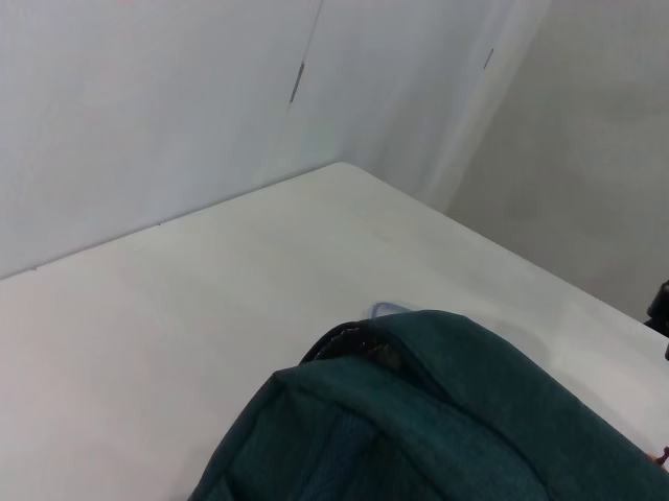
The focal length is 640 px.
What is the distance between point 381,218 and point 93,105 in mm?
417

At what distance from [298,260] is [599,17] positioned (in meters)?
1.317

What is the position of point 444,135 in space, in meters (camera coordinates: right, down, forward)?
(0.249, -0.253, 1.359)

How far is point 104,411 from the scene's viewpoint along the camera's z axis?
1.304ft

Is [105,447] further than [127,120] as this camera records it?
No

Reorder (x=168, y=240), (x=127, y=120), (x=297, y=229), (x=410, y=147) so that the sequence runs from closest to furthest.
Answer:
(x=127, y=120) → (x=168, y=240) → (x=297, y=229) → (x=410, y=147)

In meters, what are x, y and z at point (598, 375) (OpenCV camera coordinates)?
(0.275, 0.124, 0.653)

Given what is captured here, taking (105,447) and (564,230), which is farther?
(564,230)

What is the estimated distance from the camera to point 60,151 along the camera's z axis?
441mm

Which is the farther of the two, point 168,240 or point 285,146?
point 285,146

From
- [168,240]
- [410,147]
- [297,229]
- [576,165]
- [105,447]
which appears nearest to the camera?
[105,447]

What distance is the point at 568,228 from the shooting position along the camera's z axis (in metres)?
1.766

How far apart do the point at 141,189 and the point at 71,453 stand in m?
0.246

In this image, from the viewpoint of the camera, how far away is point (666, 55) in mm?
1533

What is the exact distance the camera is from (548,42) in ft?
5.440

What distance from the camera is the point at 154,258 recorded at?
1.807 feet

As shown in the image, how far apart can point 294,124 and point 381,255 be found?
0.178 metres

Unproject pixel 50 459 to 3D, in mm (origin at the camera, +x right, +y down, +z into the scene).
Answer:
(-154, 115, 358)

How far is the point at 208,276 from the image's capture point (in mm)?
558

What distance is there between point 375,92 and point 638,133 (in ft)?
3.357

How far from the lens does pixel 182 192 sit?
601 millimetres

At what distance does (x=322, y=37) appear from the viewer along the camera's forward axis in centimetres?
66.8

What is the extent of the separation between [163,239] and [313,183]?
270 millimetres
